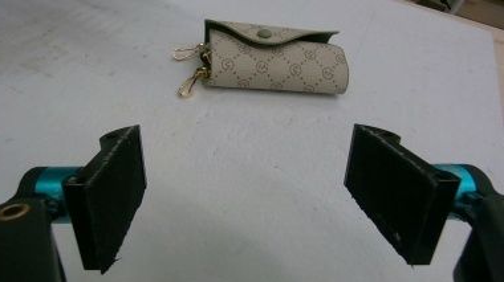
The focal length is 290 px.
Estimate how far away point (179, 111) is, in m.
0.193
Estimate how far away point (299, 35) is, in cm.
20.8
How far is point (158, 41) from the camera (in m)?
0.242
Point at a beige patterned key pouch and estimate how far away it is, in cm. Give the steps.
Pixel: (256, 56)
Edges: (175, 58), (344, 55)
Span in pixels = √((344 - 175)² + (58 - 55)²) = 169 px
Physical span ≈ 12.8 cm
Depth = focal length · physical span / span in pixels = 290 · 12.8 / 169 = 22.0 cm
